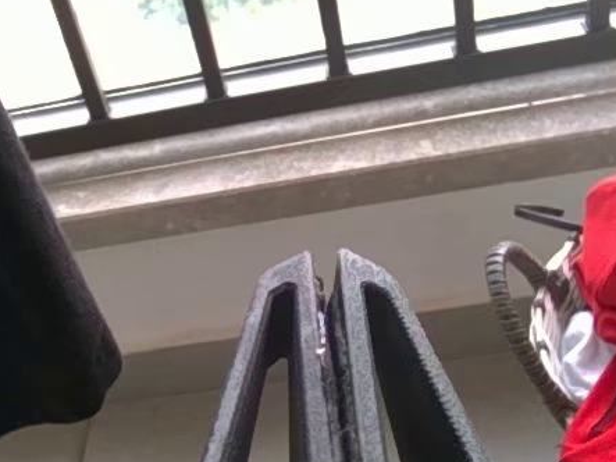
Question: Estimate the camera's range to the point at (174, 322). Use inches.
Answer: 40.3 in

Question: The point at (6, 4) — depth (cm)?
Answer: 94.1 cm

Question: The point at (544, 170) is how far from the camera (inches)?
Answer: 35.8 in

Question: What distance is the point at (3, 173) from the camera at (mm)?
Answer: 334 mm

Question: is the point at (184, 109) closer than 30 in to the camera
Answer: No

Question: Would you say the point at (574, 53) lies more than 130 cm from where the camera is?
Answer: No

